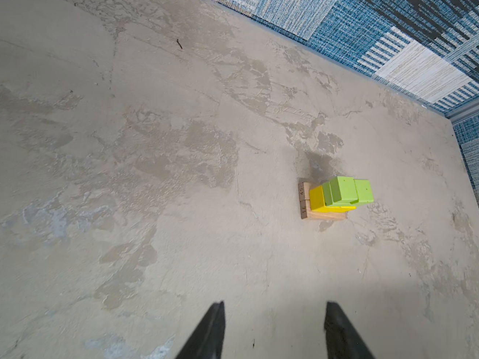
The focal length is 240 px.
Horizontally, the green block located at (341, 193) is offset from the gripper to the right.
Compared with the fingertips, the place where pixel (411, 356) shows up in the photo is lower.
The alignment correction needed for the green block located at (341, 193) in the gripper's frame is 8.7 centimeters to the right and 9.4 centimeters down.
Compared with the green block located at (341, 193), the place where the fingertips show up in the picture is lower.
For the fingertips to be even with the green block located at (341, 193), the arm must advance 19.4 centimeters.
